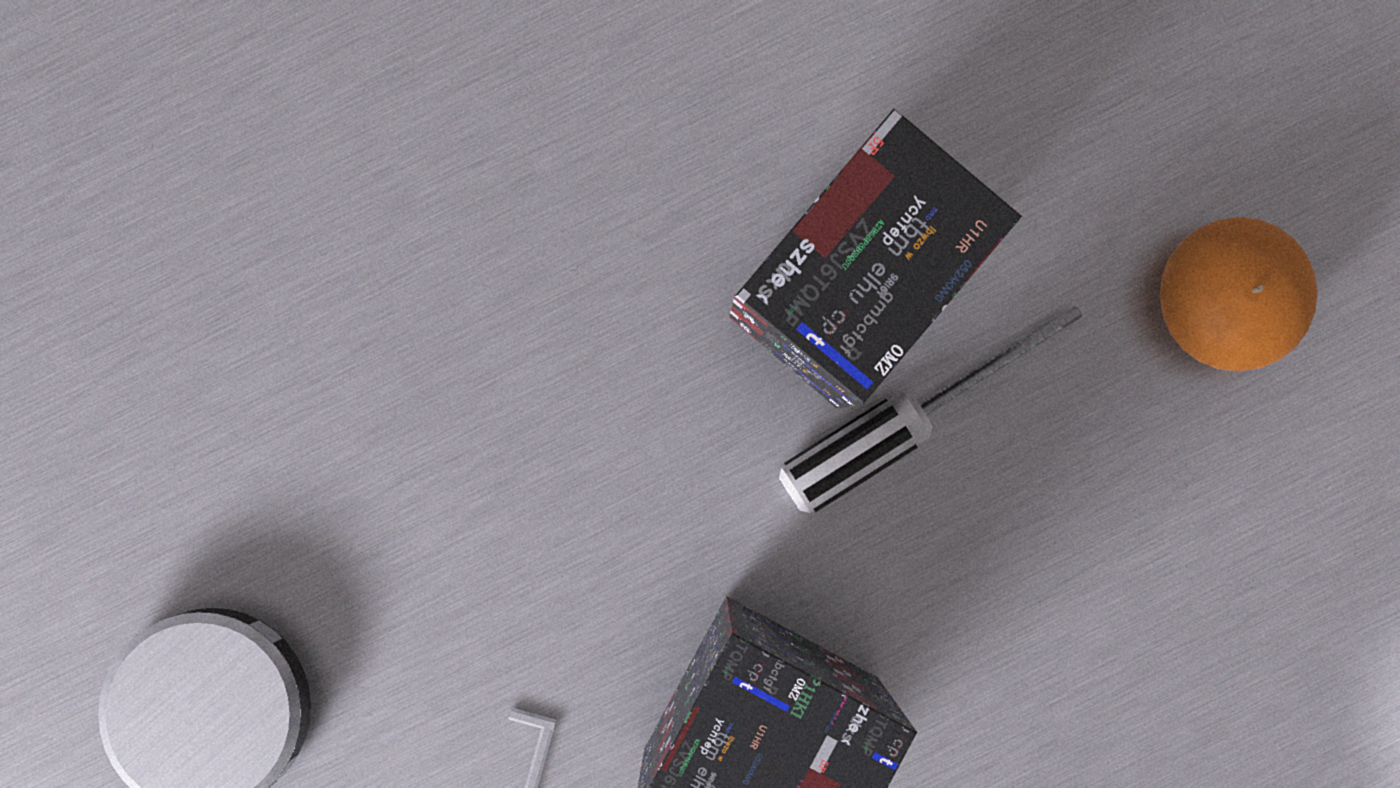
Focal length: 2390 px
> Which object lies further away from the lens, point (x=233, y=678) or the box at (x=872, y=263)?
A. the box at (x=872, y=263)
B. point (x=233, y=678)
B.
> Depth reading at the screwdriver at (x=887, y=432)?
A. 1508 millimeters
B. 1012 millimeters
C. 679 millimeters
B.
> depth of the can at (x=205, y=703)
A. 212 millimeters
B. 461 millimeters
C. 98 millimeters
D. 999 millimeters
D.
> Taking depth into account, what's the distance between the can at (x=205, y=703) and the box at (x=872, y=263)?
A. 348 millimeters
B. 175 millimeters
A.
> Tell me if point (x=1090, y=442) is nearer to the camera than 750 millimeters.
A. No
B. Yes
A.
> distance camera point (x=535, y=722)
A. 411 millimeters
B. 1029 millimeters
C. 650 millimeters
B.
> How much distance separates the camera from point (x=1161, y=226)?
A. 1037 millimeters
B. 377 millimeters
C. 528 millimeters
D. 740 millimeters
A.
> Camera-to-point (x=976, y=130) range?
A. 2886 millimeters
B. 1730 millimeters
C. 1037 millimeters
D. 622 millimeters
C.
